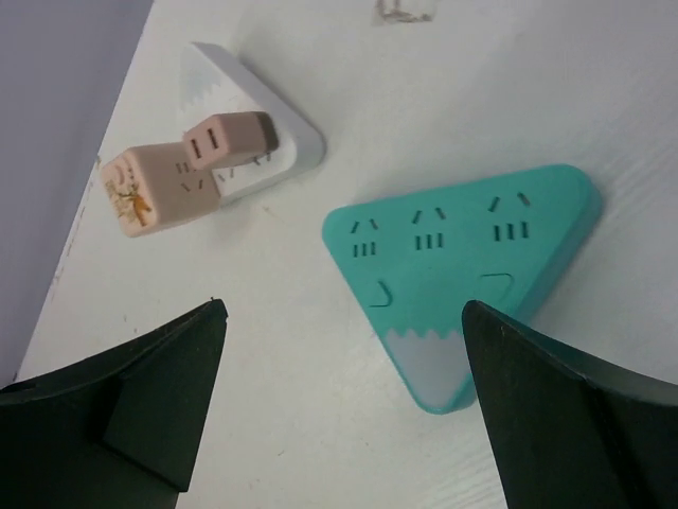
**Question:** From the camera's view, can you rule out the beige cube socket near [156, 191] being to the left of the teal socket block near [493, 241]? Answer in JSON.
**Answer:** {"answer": "no"}

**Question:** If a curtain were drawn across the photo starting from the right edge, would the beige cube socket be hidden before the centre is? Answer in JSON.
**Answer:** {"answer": "no"}

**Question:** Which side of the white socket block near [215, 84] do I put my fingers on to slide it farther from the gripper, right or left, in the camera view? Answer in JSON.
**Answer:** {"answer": "right"}

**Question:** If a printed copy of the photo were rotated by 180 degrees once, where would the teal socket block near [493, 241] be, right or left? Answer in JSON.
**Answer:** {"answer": "left"}

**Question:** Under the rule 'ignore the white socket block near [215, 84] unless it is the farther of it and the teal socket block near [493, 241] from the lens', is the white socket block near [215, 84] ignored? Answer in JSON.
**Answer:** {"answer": "no"}

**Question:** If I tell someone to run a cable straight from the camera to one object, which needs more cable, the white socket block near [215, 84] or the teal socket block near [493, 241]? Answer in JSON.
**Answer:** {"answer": "the white socket block"}

